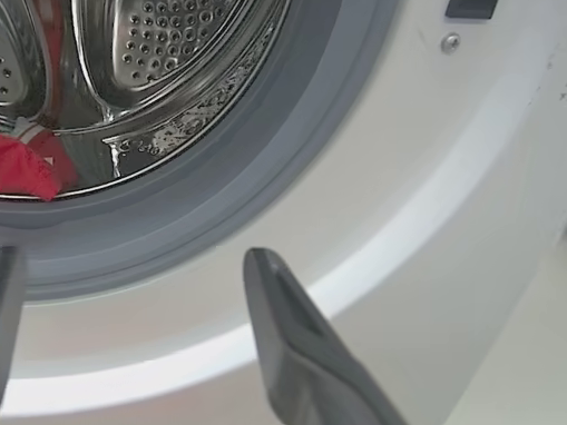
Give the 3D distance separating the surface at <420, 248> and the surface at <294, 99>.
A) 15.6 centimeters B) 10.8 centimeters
B) 10.8 centimeters
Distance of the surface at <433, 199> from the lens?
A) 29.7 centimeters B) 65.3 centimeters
A) 29.7 centimeters
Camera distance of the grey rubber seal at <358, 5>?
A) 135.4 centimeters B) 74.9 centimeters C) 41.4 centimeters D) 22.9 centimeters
D) 22.9 centimeters
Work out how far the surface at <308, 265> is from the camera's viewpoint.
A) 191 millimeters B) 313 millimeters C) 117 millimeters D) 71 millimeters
B) 313 millimeters
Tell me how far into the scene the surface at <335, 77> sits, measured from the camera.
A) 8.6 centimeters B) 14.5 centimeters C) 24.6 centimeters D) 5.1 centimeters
C) 24.6 centimeters
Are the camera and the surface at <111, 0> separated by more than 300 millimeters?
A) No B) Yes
B) Yes
